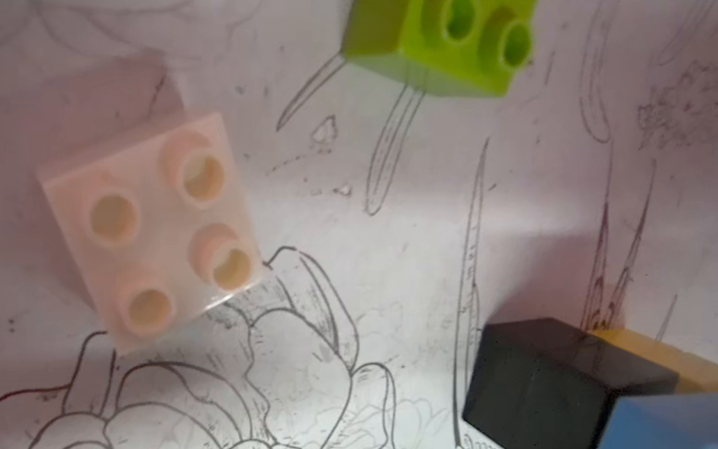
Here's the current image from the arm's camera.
Guess how far the spot at pixel x=349, y=344 is from the lens.
A) 23.7cm
B) 14.1cm
C) 8.4cm
B) 14.1cm
How far is the spot at pixel x=130, y=161 from me, looking through this camera?
A) 15.0cm
B) 54.8cm
C) 7.9cm
D) 28.7cm
C) 7.9cm
How long would a straight line from the spot at pixel x=349, y=344 to the spot at pixel x=426, y=13 be?
A) 4.1cm
B) 14.3cm
C) 7.6cm
D) 26.6cm
C) 7.6cm
What distance is the spot at pixel x=508, y=249 from the camera at?
A) 9.7cm
B) 29.6cm
C) 16.9cm
C) 16.9cm
